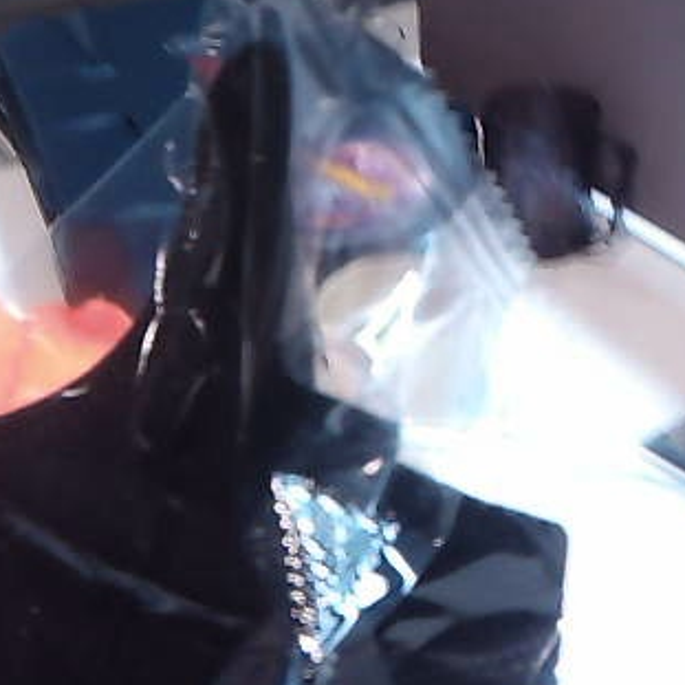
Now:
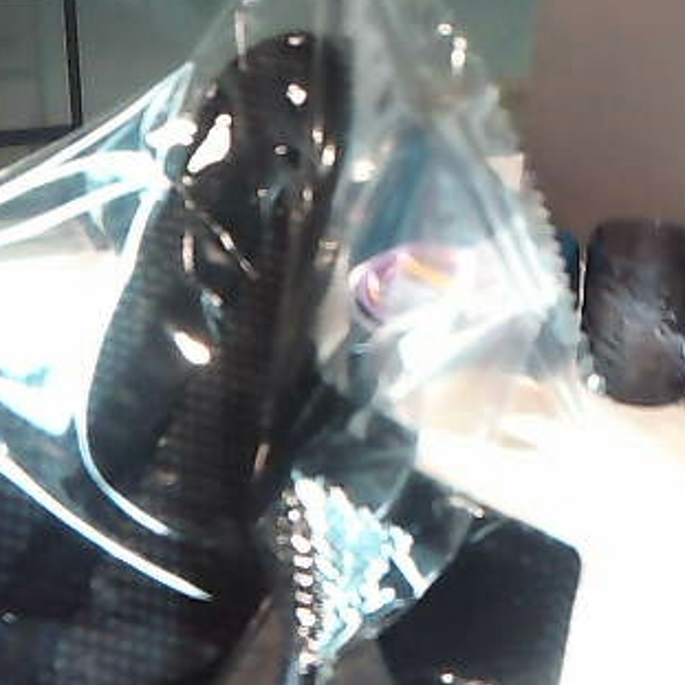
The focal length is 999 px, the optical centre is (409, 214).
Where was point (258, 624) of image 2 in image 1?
on the gripper
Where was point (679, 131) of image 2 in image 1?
out of view
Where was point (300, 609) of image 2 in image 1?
moved
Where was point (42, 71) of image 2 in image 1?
out of view
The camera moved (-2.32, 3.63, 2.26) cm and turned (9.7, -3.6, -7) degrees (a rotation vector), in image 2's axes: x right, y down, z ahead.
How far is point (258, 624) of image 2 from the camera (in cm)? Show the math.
Match in image 1: it moves with the camera, so can't triangulate
Depth ≈ 8.7 cm
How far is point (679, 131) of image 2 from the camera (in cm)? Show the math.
Match in image 1: out of view, so can't triangulate
Depth ≈ 64.8 cm
